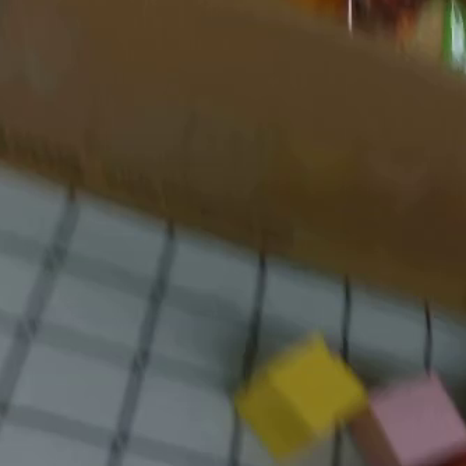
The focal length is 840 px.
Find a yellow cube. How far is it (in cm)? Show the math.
Pixel: (297, 396)
Opposite edges: (256, 430), (344, 364)
Span in the image = sqrt((344 - 256)**2 + (430 - 364)**2) = 110 px
True span ~ 5.0 cm
Depth = focal length * true span / span in the image = 840 * 5.0 / 110 = 38.2 cm
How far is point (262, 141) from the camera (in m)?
0.367
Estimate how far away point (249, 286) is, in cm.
42.9
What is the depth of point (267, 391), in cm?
36.6
